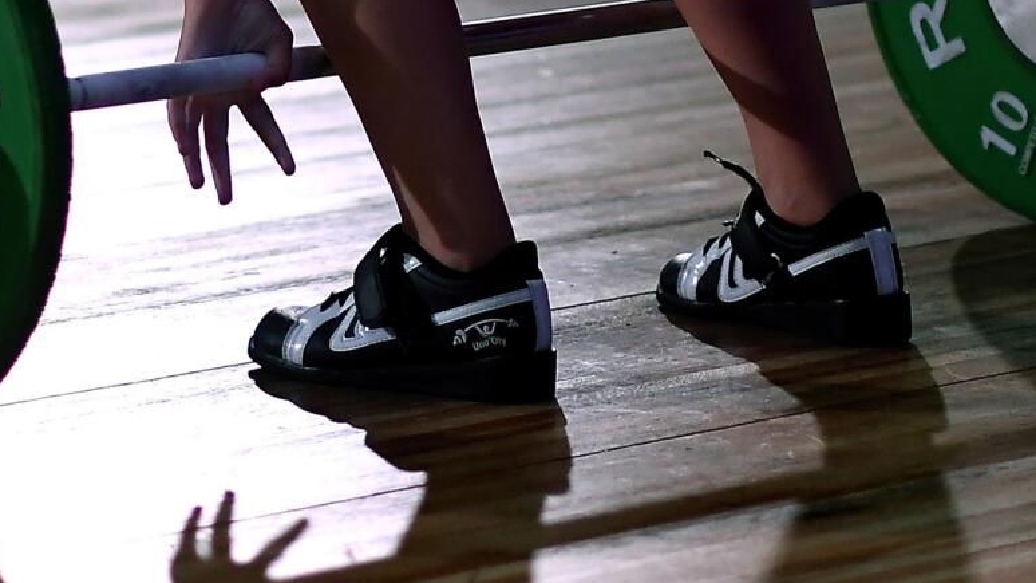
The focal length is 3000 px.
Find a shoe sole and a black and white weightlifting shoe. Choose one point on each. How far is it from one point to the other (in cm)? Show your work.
Shoe sole: pixel (439, 378), depth ≈ 239.7 cm
Black and white weightlifting shoe: pixel (423, 329), depth ≈ 238.7 cm
Difference in the image plane ≈ 4.2 cm
Depth difference = 239.7 - 238.7 = 1.0 cm
Straight-line distance = √(difference in the image plane² + depth difference²) = √(4.2² + 1.0²) = 4.3 cm
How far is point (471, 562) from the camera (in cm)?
203.8
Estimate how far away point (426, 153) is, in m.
2.341
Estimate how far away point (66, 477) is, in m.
2.242
